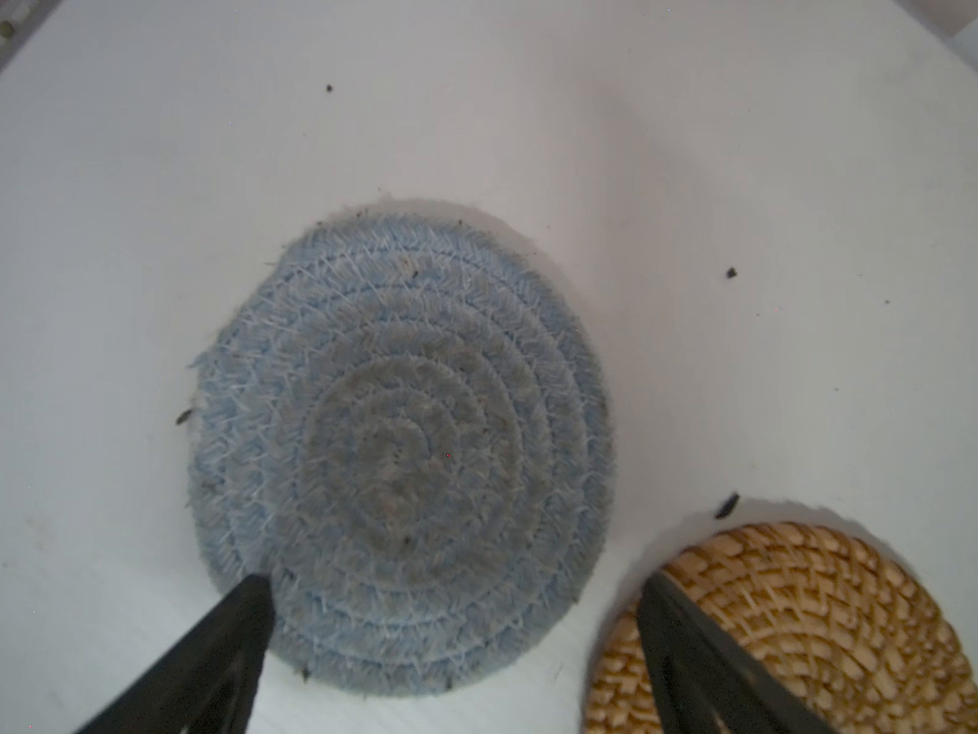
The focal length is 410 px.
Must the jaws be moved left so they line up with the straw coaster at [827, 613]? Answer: no
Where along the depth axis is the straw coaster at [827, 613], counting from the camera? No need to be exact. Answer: ~10 cm
